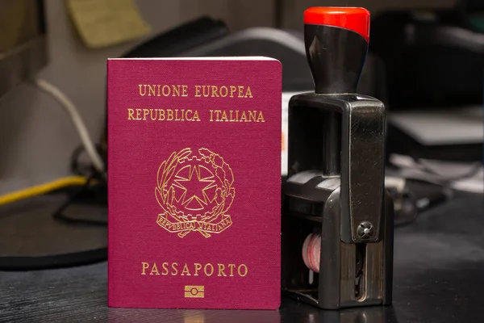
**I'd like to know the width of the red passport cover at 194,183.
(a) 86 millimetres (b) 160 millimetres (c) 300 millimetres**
(a) 86 millimetres

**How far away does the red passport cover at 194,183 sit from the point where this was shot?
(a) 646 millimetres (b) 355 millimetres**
(a) 646 millimetres

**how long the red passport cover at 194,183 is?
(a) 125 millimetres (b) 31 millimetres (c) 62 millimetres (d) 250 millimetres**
(a) 125 millimetres

